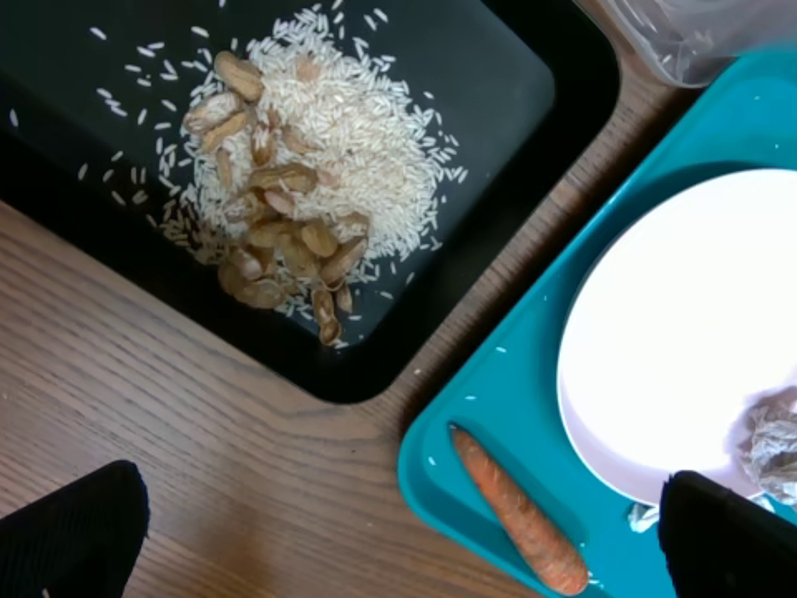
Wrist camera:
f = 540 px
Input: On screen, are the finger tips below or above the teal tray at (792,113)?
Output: below
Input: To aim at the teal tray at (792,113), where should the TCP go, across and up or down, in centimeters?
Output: 18.8 cm right, 3.9 cm up
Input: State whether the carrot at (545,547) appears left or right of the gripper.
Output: right
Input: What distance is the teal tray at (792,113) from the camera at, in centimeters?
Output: about 25.8 cm
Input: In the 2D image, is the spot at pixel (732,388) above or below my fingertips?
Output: above
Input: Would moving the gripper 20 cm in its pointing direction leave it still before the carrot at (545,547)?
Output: nope
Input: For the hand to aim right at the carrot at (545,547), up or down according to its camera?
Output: down
